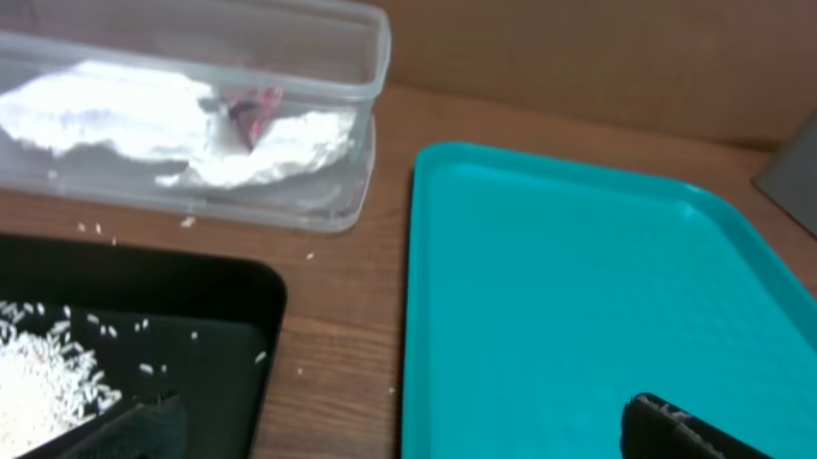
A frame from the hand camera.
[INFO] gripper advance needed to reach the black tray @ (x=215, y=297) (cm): 13.3
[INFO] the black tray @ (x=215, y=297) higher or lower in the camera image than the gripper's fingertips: higher
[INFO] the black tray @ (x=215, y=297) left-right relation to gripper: left
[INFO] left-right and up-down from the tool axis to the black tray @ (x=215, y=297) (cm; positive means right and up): [-10.0, -5.5]
